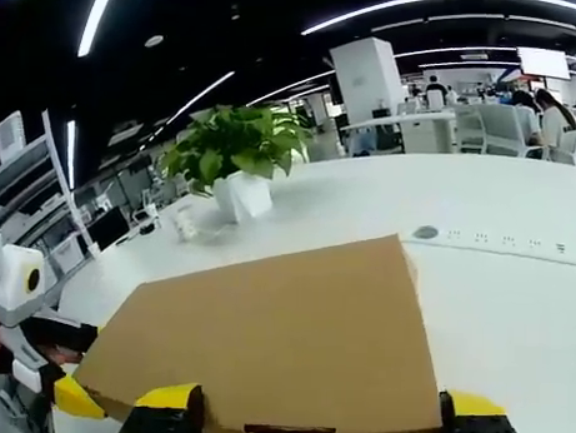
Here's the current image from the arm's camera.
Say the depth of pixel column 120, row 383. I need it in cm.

12.2 cm

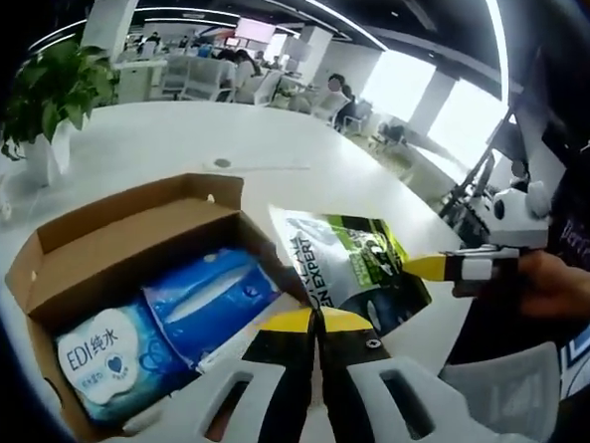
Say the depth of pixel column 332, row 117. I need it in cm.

279.0 cm

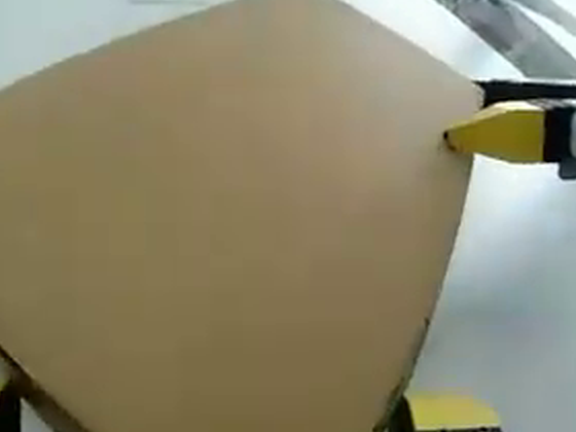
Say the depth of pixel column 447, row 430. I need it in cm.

9.1 cm

